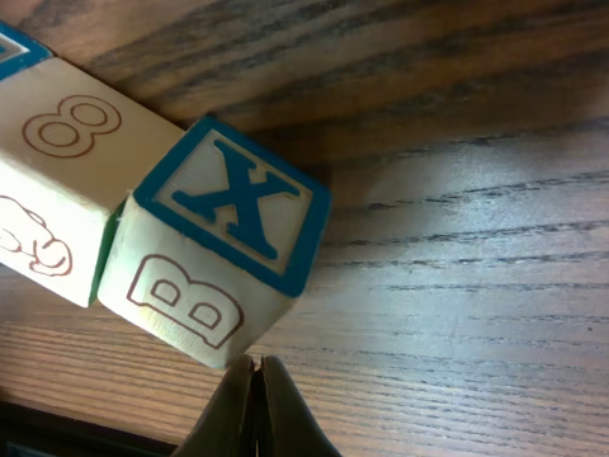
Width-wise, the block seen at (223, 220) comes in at 3.0 centimetres.
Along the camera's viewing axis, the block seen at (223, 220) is 6.8 centimetres out.
